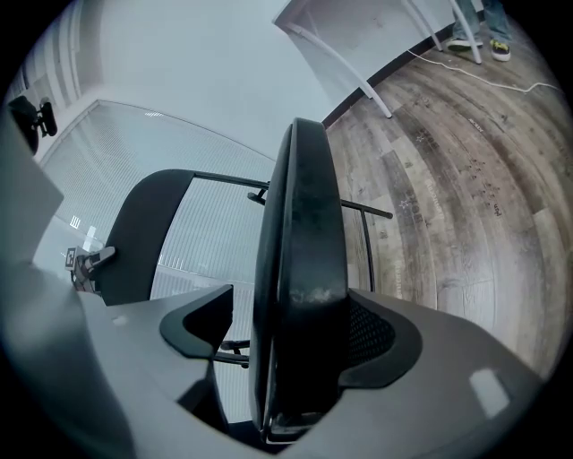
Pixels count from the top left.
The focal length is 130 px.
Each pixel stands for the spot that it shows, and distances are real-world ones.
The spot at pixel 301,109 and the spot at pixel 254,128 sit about 45.0 cm from each other.
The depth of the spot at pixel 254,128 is 106.8 cm.
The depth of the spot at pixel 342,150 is 81.9 cm.
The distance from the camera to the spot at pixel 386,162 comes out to 52.1 cm.
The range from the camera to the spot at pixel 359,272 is 52.0 cm.
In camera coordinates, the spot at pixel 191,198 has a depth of 68.3 cm.
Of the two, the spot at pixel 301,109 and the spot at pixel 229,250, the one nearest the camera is the spot at pixel 229,250.
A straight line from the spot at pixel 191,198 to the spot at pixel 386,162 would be 105.9 cm long.
